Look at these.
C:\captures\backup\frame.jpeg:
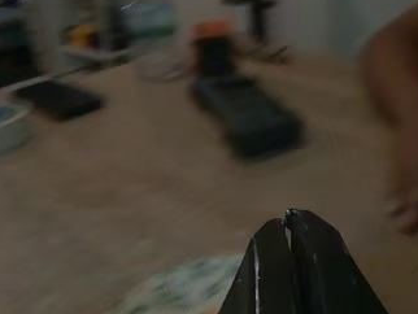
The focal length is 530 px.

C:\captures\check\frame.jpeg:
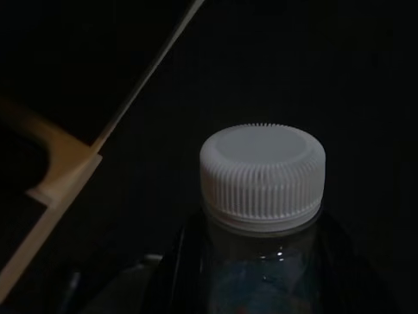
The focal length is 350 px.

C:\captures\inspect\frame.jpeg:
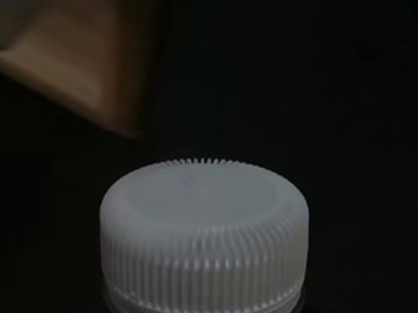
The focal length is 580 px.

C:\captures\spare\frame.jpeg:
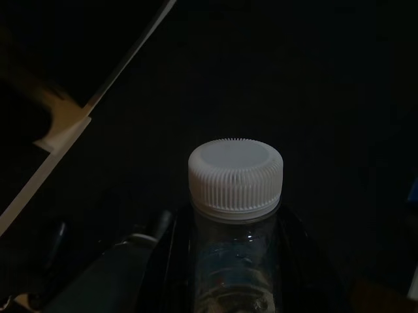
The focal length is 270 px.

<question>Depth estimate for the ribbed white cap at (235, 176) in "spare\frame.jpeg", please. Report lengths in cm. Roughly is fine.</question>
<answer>~7 cm</answer>
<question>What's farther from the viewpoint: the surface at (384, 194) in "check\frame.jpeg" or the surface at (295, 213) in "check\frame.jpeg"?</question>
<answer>the surface at (384, 194) in "check\frame.jpeg"</answer>
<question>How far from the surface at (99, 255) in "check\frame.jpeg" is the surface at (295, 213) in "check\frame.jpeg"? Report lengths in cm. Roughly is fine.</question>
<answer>~50 cm</answer>
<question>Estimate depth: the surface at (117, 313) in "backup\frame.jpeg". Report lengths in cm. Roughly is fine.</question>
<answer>~29 cm</answer>
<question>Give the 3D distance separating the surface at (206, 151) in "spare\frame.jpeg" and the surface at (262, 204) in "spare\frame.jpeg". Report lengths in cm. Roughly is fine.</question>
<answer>~2 cm</answer>
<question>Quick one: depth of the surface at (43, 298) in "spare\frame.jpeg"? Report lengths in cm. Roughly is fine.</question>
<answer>~49 cm</answer>
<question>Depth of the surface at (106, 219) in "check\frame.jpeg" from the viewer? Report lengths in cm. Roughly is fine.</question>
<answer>~53 cm</answer>
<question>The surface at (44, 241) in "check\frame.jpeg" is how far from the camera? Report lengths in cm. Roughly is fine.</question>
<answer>~53 cm</answer>
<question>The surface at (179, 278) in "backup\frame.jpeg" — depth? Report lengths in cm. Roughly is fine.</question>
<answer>~31 cm</answer>
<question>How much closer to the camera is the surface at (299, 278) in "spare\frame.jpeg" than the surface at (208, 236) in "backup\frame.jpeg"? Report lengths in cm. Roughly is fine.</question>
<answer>29 cm</answer>
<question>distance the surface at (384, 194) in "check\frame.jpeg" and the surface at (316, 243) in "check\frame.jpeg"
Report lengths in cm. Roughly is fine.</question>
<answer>~49 cm</answer>
